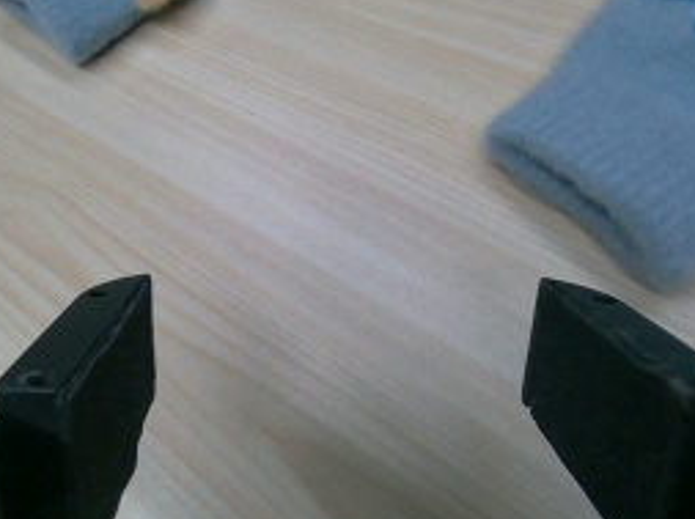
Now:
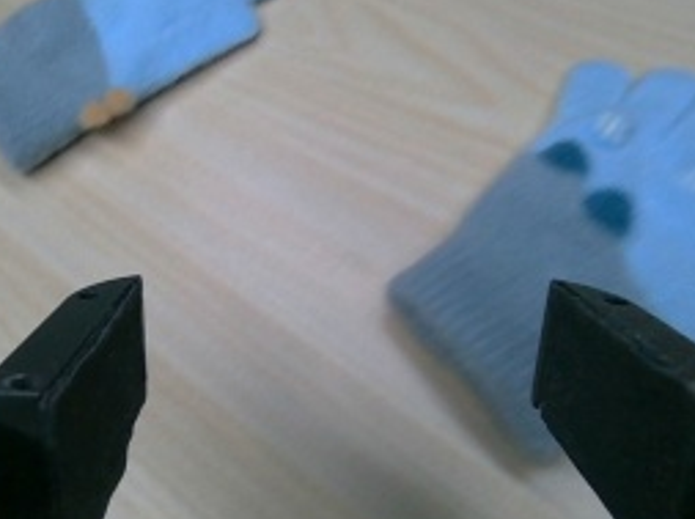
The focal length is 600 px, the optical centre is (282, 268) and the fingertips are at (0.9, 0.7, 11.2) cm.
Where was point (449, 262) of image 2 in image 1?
[554, 96]
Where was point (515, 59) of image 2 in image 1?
out of view
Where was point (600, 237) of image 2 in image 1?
out of view
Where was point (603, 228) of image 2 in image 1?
out of view
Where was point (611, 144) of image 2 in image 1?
out of view
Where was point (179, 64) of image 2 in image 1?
out of view
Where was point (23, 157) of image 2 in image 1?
[81, 43]
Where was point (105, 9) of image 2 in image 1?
out of view
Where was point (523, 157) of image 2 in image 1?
out of view
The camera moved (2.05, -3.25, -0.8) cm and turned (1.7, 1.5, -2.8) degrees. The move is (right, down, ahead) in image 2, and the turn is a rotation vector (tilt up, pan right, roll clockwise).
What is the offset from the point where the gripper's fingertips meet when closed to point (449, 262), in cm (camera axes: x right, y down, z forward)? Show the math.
In image 1: (554, 96)
Lens distortion: small
Without the rotation = (554, 96) rotated by (-1.7, -1.5, 2.8) degrees = (541, 130)
Parallax in y = 130 - 262 = -132 px
Pixels from centre = 130 - 268 = -138 px
Depth = (focal length * move down - pixels from centre * move ahead) / parallax = (600 * (-3.25) - (-138) * (-0.8)) / (-132) = (-1950 - 110.4) / (-132) = -2060.4 / (-132) = 15.6 cm
Right of the camera = (x - centre x) * depth / focal length = (449 - 282) * 15.6 / 600 = 4.3 cm
Down from the camera = (y - centre y) * depth / focal length = (262 - 268) * 15.6 / 600 = -0.2 cm
Offset = (right, down, depth) - fingertips = (4.3, -0.2, 15.6) - (0.9, 0.7, 11.2) = (3.4, -0.9, 4.4) cm
If I closed now, would that point be between the fingertips? no
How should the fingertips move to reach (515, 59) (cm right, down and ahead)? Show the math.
In image 1: out of view, so can't triangulate
Depth by eye ≈ 20.5 cm
Right of the camera = (x - centre x) * depth / focal length = (515 - 282) * 20.5 / 600 = 8.0 cm
Down from the camera = (y - centre y) * depth / focal length = (59 - 268) * 20.5 / 600 = -7.1 cm
Offset = (right, down, depth) - fingertips = (8.0, -7.1, 20.5) - (0.9, 0.7, 11.2) = (7.1, -7.8, 9.3) cm
If I closed now, would that point be between the fingertips? no
